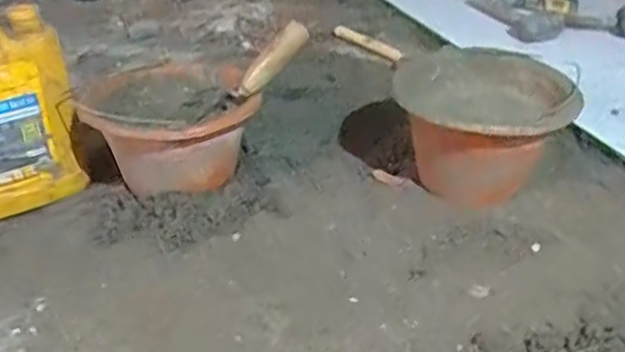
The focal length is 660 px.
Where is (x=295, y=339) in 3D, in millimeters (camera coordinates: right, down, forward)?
(-20, 191, 769)

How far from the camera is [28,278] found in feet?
2.78

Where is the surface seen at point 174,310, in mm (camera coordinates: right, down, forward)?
(-168, 164, 801)

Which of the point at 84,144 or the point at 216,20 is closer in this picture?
the point at 84,144

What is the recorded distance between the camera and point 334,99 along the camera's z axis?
125.8 cm

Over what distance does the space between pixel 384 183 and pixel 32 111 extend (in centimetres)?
52.4

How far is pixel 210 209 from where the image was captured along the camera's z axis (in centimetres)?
92.6

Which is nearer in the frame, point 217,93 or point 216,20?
point 217,93

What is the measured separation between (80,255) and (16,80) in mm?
251

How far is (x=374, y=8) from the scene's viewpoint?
1.74 m

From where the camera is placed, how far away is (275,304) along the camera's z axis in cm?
81.4

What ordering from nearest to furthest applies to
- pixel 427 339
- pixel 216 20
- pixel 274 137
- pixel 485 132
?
pixel 427 339 → pixel 485 132 → pixel 274 137 → pixel 216 20

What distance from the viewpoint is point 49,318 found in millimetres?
793

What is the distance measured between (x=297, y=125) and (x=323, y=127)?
0.05 m

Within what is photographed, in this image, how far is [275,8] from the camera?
164.6 cm

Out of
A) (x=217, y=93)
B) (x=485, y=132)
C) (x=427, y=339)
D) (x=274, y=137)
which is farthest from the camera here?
(x=274, y=137)

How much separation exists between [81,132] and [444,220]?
545 mm

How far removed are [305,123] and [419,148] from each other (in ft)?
0.88

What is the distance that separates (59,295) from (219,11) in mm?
1141

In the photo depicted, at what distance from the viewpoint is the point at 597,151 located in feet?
3.52

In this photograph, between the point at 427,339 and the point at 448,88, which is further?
the point at 448,88

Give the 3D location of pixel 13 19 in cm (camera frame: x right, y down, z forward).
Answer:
(-40.8, -21.3, 89.8)

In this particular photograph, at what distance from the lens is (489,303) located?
0.81 meters
